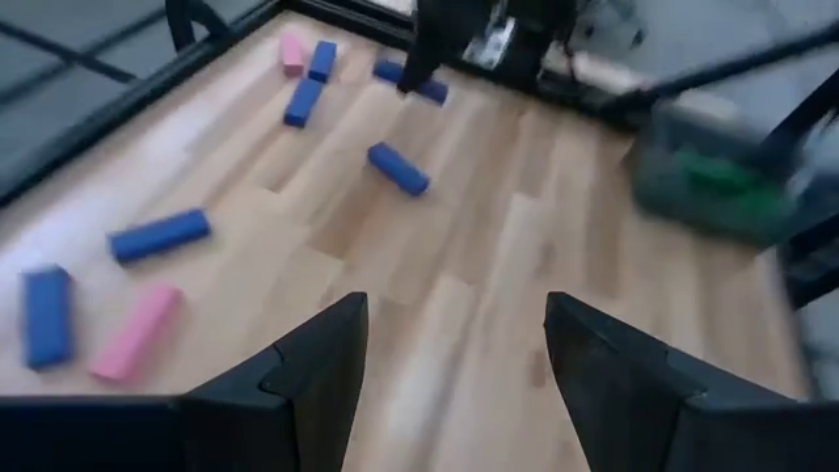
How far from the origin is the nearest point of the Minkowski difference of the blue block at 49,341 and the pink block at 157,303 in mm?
17
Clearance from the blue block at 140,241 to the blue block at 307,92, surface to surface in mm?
158
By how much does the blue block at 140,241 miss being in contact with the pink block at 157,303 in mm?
35
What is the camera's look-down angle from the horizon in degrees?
51
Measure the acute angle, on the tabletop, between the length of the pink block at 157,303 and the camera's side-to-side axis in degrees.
76
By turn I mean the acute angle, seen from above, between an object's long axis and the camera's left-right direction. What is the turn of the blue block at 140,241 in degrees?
34
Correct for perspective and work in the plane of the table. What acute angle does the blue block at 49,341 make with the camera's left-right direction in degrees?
64
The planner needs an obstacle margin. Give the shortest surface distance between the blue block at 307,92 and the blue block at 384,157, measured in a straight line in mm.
82
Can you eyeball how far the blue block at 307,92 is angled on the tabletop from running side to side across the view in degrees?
82
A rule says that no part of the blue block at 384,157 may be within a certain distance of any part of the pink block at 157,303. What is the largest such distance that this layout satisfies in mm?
228
